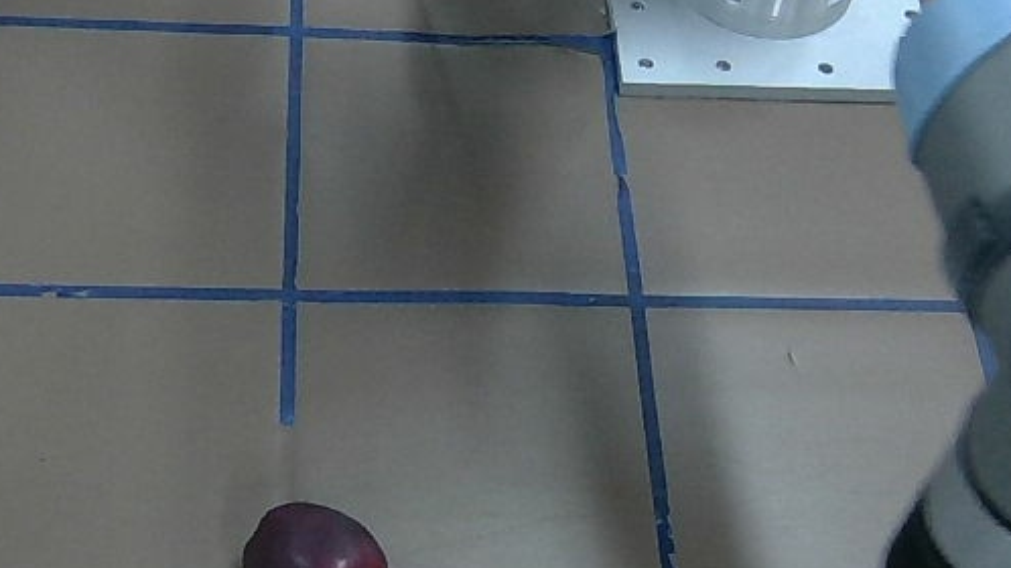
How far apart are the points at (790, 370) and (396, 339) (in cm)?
26.7
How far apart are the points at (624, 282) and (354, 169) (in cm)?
21.2
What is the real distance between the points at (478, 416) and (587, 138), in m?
0.25
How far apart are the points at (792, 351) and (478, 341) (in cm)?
21.6
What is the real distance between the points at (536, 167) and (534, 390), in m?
0.19
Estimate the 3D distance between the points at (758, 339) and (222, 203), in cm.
38.6
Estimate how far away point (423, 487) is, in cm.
90.2
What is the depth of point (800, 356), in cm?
96.4
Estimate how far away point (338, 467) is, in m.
0.91
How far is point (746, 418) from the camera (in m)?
0.94
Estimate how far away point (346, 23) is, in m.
1.10
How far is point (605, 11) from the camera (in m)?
1.11
